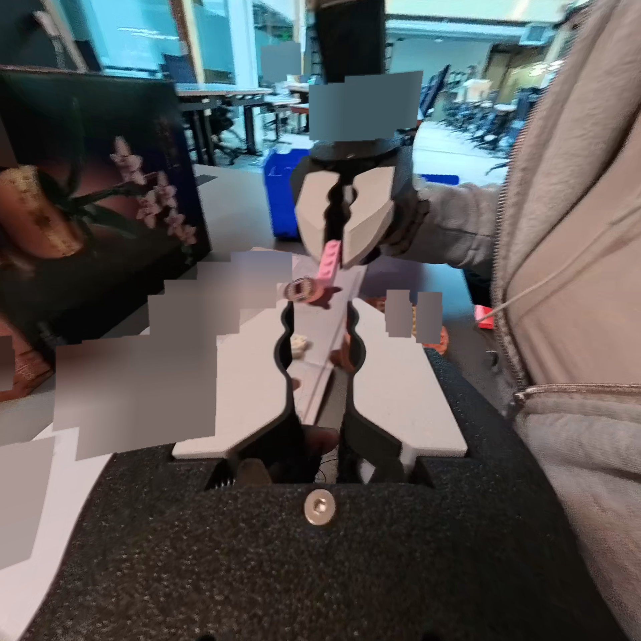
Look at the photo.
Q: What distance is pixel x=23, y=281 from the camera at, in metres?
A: 0.190 m.
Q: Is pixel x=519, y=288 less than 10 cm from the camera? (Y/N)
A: N.
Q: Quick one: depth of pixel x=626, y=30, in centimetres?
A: 14.2 cm.
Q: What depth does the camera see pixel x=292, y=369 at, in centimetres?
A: 23.6 cm.
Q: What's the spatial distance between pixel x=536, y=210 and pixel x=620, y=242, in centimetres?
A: 6.2 cm.
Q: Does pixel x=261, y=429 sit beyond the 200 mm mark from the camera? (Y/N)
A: N.
